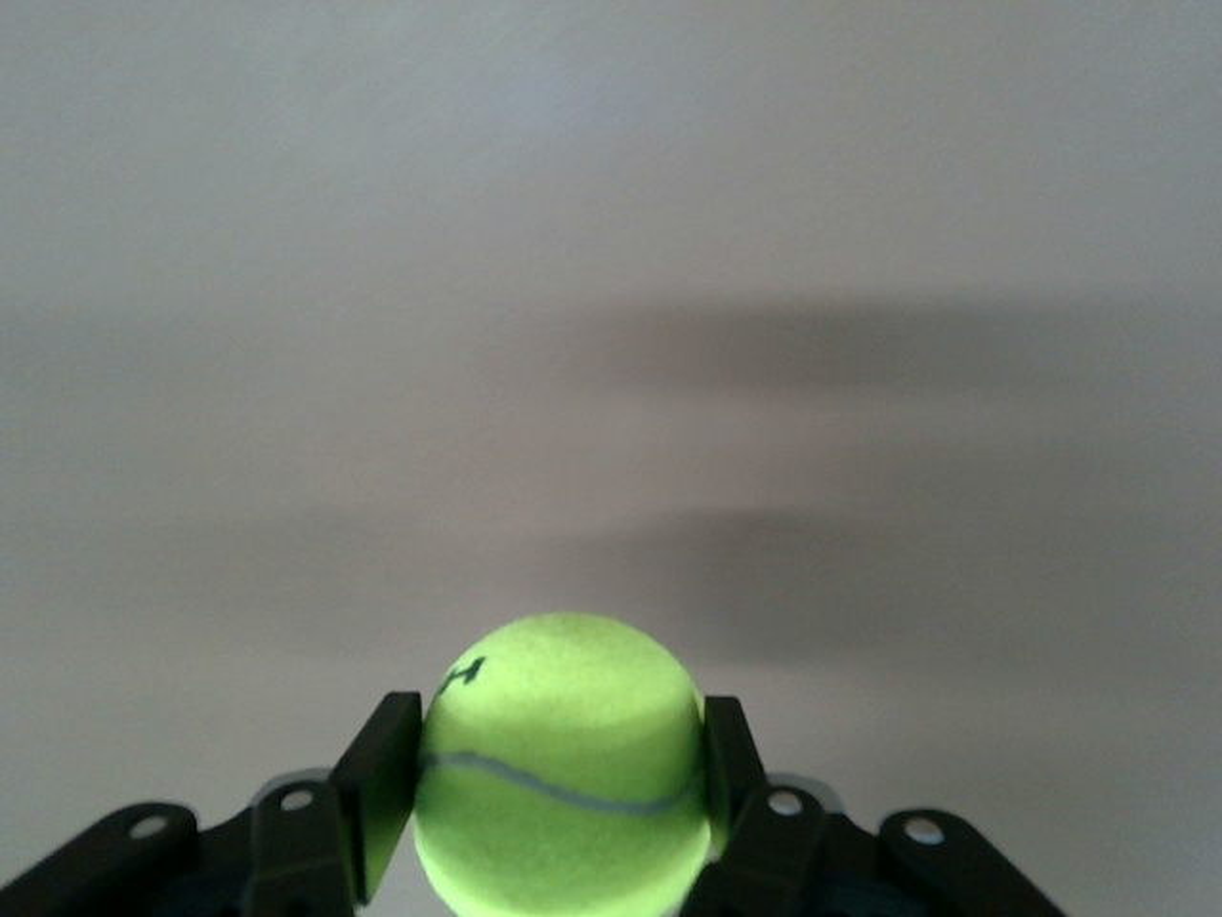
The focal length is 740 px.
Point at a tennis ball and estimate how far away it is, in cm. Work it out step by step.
Position in the image: (562, 774)
Endpoints: (421, 765), (699, 765)
Size in pixels = 699 - 421 = 278 px
True size ≈ 5.2 cm
Depth = focal length × true size / size in pixels = 740 × 5.2 / 278 = 13.8 cm
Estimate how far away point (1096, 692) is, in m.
0.29
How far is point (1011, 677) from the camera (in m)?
0.29
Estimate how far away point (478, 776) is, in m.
0.13
